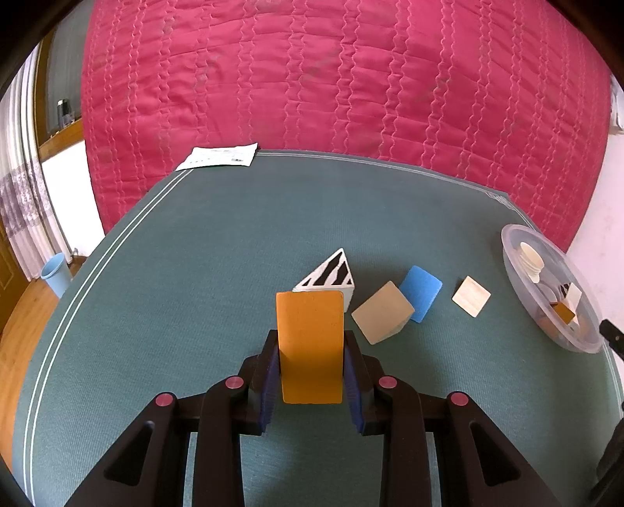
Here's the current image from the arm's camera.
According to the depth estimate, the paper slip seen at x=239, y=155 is 40 cm from the camera.
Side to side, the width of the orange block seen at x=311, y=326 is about 3 cm.
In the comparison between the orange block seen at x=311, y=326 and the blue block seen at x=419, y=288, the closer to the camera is the orange block.
